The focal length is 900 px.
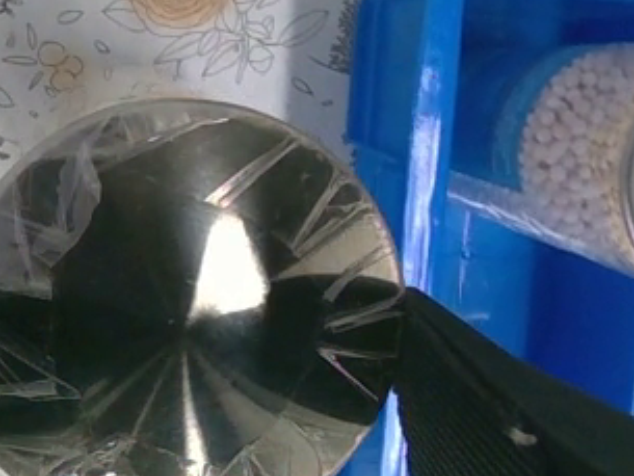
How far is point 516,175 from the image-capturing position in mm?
248

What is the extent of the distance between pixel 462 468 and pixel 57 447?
0.058 metres

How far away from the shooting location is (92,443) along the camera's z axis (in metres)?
0.130

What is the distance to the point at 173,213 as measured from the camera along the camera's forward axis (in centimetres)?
12.6

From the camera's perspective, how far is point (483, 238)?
1.136 ft

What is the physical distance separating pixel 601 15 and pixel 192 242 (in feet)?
0.649

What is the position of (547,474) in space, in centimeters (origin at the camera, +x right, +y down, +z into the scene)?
(2.1, 2.2, 8.9)

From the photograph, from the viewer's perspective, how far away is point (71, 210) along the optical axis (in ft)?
0.403

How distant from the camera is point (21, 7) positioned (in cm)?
29.0

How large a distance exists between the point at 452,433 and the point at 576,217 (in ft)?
0.393

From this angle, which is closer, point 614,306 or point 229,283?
point 229,283

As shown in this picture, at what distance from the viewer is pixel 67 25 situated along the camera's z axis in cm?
29.5

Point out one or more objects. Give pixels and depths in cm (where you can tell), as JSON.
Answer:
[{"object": "clear grey-lidded jar", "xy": [177, 314]}, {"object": "blue tray", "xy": [427, 202], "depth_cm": 25.1}]

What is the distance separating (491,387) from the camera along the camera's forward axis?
0.344 ft

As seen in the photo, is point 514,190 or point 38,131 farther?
point 38,131

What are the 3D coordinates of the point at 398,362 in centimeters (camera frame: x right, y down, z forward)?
(1.2, 1.9, 14.2)

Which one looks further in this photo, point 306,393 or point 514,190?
point 514,190

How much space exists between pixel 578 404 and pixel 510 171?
0.156 metres
